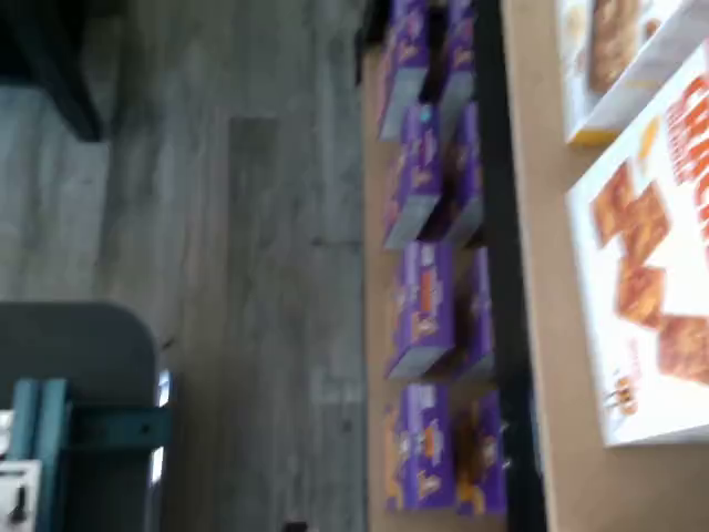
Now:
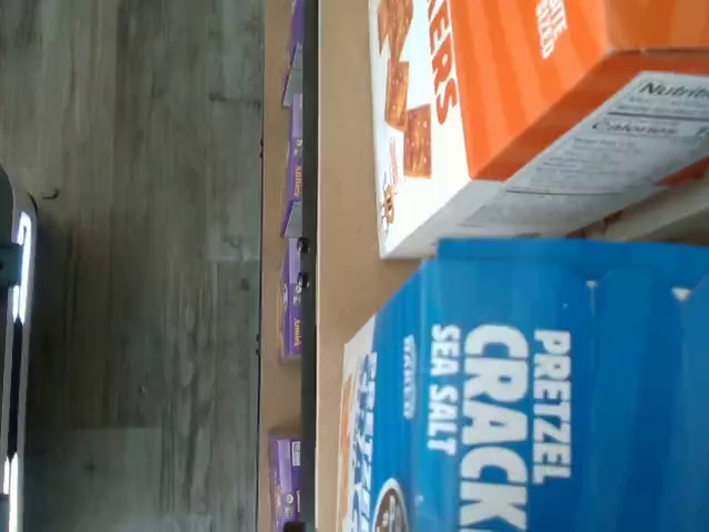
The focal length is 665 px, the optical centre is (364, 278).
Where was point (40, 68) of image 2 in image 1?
[157, 224]
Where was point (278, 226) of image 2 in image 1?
[382, 367]
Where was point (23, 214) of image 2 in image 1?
[162, 374]
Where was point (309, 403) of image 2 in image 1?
out of view
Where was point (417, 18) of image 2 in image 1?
[678, 230]
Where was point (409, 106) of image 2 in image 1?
[667, 310]
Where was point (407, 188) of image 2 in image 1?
[663, 386]
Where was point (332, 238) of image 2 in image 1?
[558, 426]
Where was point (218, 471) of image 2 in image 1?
out of view
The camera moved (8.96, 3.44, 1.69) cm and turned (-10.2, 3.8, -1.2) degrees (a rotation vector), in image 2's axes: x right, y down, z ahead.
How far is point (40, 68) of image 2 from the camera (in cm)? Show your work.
Match in image 1: (157, 224)
Lens distortion: small
With the camera's turn undone = (157, 224) rotated by (10.2, -3.8, 1.2) degrees = (102, 94)
Parallax in x = 102 - 40 = 62 px
Pixels from centre = 102 - 364 = -262 px
Depth = (focal length * move right - pixels from centre * move ahead) / parallax = (665 * 8.96 - (-262) * 1.69) / 62 = (5958.4 - (-442.78)) / 62 = 6401.18 / 62 = 103.2 cm
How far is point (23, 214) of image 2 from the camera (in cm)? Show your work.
Match in image 1: (162, 374)
Lens distortion: small
With the camera's turn undone = (162, 374) rotated by (10.2, -3.8, 1.2) degrees = (114, 251)
Parallax in x = 114 - 23 = 91 px
Pixels from centre = 114 - 364 = -250 px
Depth = (focal length * move right - pixels from centre * move ahead) / parallax = (665 * 8.96 - (-250) * 1.69) / 91 = (5958.4 - (-422.5)) / 91 = 6380.9 / 91 = 70.1 cm
